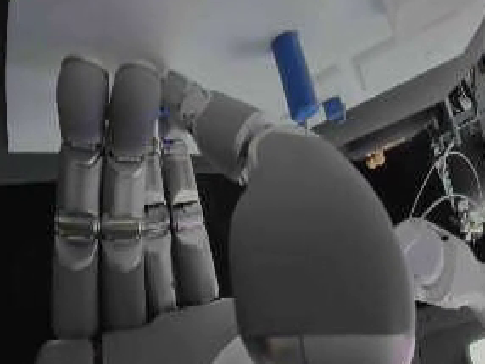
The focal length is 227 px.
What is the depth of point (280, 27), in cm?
12.4
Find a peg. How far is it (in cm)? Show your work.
Position in the image: (297, 75)
Edges: (283, 33), (306, 118)
Span in the image = √((306 - 283)² + (118 - 33)²) = 88 px
Physical span ≈ 4.0 cm
Depth = focal length · physical span / span in the image = 227 · 4.0 / 88 = 10.3 cm
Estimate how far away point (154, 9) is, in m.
0.092
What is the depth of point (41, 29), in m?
0.076
